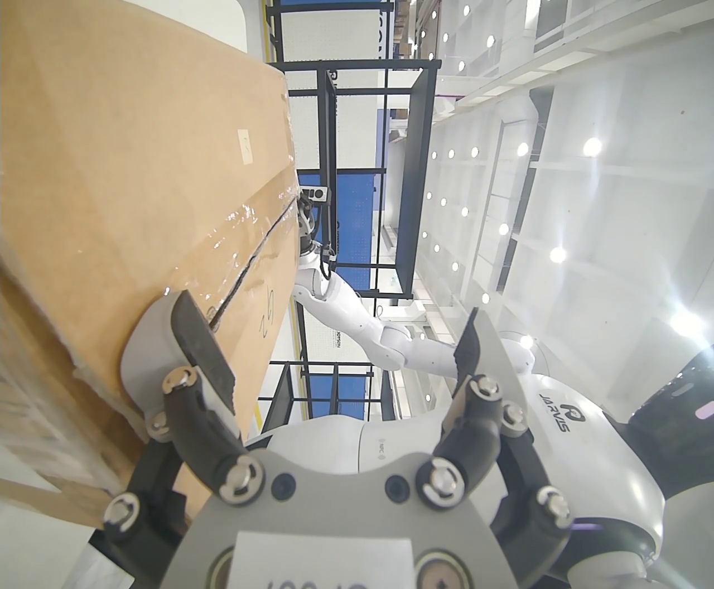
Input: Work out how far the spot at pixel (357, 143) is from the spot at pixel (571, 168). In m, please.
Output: They're about 3.296 meters apart.
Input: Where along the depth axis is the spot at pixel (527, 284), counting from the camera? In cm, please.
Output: 463.1 centimeters.
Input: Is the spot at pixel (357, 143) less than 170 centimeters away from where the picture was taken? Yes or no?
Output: No.
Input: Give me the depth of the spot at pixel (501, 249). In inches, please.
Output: It's roughly 195.0 inches from the lens.
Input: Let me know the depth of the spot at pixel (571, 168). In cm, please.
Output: 363.0 centimeters from the camera.
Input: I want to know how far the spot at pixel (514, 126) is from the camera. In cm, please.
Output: The spot at pixel (514, 126) sits about 432.9 centimeters away.
